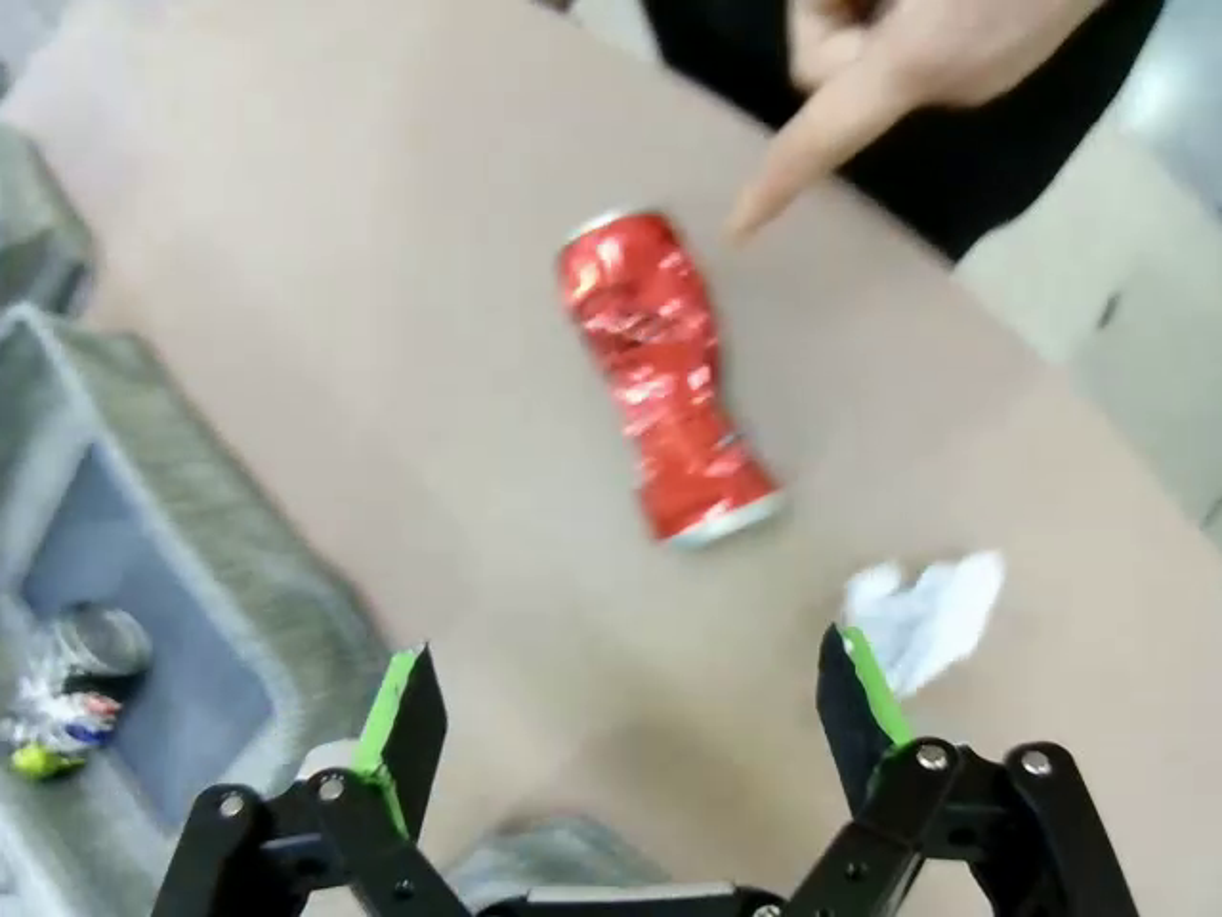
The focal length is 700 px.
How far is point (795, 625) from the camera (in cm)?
26.7
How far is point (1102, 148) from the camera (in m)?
1.078
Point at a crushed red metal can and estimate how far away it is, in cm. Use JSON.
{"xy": [661, 373], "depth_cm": 24.4}
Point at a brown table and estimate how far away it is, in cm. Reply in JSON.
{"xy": [289, 230], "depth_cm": 33.2}
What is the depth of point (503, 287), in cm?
30.5
